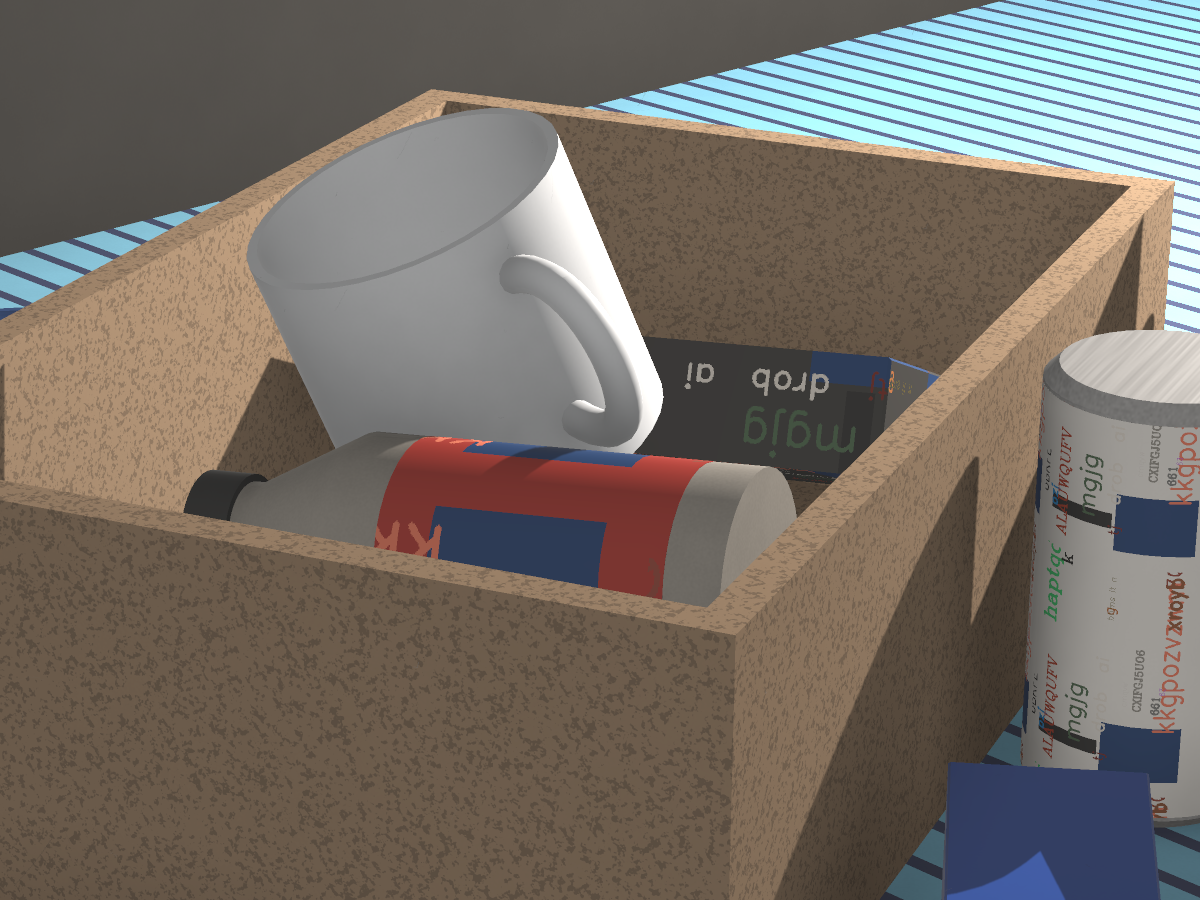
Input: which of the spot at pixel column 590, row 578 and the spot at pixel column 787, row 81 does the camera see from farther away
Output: the spot at pixel column 787, row 81
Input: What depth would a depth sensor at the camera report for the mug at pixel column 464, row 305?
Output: ~34.3 inches
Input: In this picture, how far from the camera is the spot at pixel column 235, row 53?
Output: ~56.0 inches
